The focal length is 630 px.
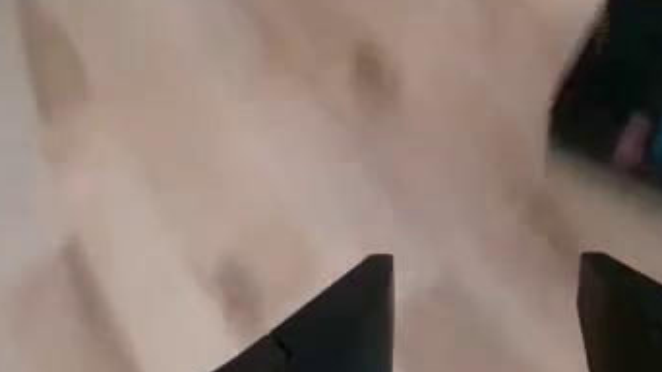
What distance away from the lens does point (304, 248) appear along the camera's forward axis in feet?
0.94

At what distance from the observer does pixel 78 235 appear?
0.33 meters

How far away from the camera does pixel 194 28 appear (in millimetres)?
365

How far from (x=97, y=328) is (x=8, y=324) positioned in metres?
0.05

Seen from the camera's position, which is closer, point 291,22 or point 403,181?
point 403,181

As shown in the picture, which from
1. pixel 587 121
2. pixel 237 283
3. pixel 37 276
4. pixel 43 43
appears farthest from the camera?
pixel 43 43

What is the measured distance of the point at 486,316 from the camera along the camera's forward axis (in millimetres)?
249

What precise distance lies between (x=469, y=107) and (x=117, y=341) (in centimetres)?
19.0

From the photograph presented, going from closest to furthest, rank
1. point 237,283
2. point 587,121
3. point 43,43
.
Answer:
point 587,121, point 237,283, point 43,43

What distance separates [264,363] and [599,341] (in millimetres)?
52

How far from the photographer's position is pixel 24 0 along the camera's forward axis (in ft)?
1.37

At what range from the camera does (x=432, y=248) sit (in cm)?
26.8

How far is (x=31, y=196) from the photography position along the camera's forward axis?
34.7cm

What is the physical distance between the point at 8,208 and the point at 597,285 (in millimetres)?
328

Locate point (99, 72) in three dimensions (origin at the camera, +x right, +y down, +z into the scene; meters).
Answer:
(-0.126, -0.063, 0.371)

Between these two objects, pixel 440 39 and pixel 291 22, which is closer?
pixel 440 39

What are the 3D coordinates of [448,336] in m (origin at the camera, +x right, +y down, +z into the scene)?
(0.048, 0.061, 0.250)

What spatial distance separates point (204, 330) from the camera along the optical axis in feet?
0.94

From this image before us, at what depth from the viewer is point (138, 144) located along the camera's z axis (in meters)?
0.34

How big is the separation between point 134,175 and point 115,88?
2.34 inches

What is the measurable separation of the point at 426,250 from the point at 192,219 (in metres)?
0.11

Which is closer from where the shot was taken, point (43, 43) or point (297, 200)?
point (297, 200)

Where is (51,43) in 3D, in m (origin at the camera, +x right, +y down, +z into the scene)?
(-0.160, -0.083, 0.392)
